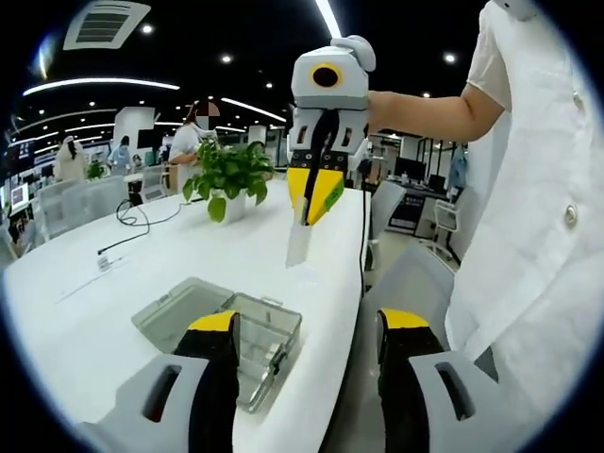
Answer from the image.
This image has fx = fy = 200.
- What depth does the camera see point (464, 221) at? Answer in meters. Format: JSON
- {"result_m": 1.958}
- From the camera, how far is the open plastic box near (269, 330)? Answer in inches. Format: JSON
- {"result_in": 11.1}
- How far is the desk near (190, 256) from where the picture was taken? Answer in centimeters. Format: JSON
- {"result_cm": 46.5}
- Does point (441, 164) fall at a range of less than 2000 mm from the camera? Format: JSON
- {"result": false}
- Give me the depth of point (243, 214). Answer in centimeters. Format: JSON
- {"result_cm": 79.3}
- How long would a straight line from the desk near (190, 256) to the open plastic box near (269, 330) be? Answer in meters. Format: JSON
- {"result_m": 0.323}
